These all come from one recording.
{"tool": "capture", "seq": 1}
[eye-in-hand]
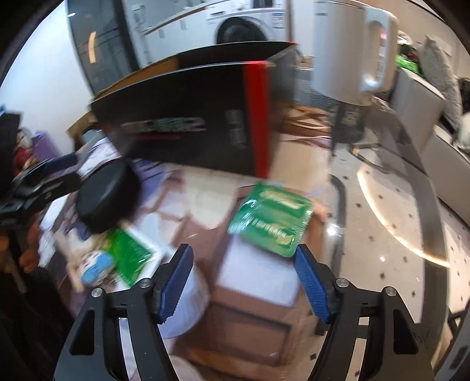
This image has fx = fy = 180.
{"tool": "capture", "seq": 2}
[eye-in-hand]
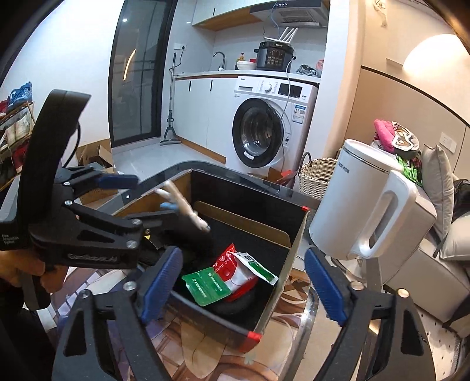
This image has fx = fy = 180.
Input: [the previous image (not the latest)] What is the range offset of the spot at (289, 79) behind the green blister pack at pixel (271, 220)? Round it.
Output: 0.04 m
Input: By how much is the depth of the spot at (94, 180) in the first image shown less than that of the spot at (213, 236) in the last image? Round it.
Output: 0.18 m
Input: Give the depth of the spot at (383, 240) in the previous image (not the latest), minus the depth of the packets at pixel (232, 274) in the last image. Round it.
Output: 0.31 m
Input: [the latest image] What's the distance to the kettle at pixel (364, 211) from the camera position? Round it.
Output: 0.27 m
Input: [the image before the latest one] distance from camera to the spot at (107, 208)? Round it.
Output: 0.13 m
